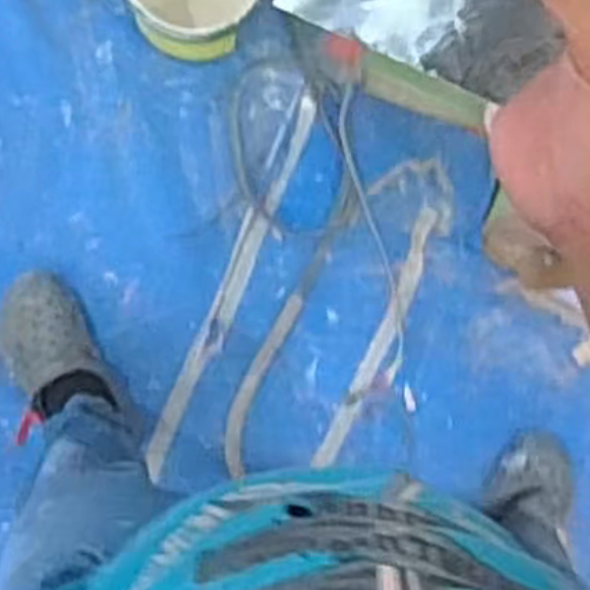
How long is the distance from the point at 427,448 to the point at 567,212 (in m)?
1.123

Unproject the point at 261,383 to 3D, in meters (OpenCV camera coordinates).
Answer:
(-0.044, 0.119, 1.467)

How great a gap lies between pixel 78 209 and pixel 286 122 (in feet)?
1.006

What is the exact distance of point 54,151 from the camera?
1.445 metres

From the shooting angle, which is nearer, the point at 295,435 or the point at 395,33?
the point at 395,33

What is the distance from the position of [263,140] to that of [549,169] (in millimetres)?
1091

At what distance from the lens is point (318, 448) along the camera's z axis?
1.464 metres

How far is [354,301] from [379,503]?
104.1 centimetres

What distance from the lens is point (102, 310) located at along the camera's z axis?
144.5 centimetres

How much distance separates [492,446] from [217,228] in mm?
490

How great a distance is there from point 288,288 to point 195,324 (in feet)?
0.443

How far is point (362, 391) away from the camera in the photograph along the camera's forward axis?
1.473 m

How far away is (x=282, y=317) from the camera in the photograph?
147.1 centimetres

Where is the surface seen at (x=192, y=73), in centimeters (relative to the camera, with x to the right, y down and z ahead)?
(-14.0, -30.3, 144.5)

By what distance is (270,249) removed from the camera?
1.470 metres

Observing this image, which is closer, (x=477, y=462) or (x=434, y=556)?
(x=434, y=556)

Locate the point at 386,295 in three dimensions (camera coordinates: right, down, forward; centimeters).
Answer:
(12.7, -0.1, 147.2)

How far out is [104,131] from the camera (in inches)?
56.90

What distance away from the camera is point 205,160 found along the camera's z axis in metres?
1.459

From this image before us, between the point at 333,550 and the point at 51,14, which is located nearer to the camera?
the point at 333,550

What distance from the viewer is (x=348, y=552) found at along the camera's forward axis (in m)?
0.380
